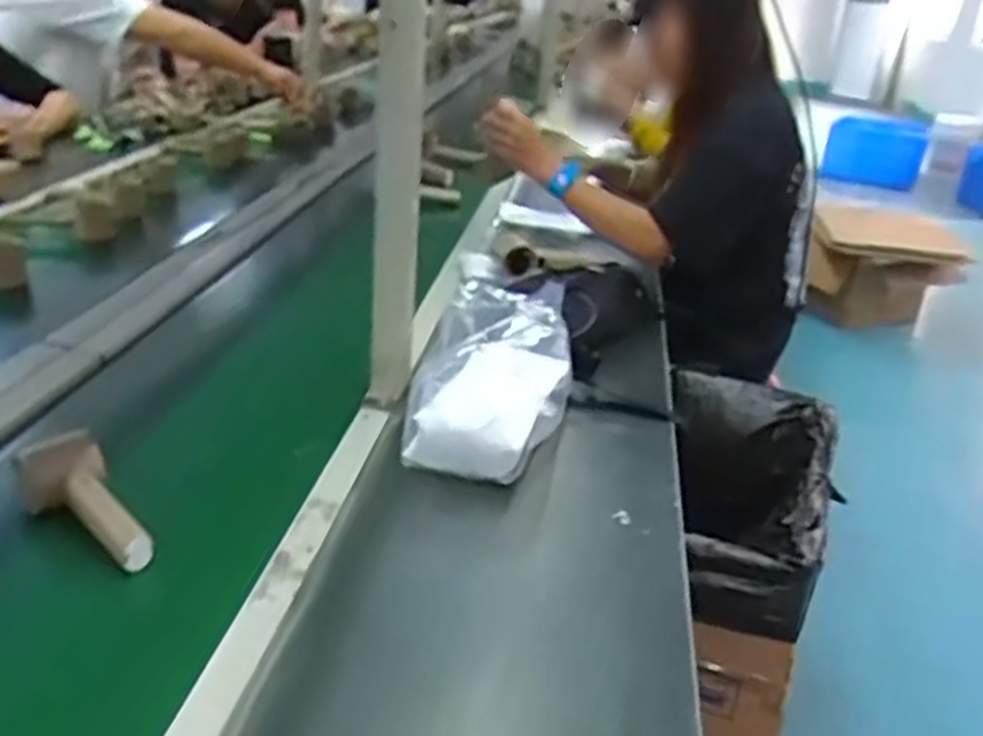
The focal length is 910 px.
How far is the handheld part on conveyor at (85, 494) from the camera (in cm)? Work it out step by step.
Opposite edges: (53, 436), (131, 573)
Physical size ≈ 12.7 cm
Apparent size = √((131 − 53)² + (573 − 436)²) = 158 px
Distance = focal length × physical size / apparent size = 910 × 12.7 / 158 = 73.1 cm
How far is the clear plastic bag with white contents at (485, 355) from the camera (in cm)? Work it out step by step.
Opposite edges: (496, 258), (415, 468)
Physical size ≈ 24.7 cm
Apparent size = √((496 − 415)² + (468 − 258)²) = 225 px
Distance = focal length × physical size / apparent size = 910 × 24.7 / 225 = 99.9 cm
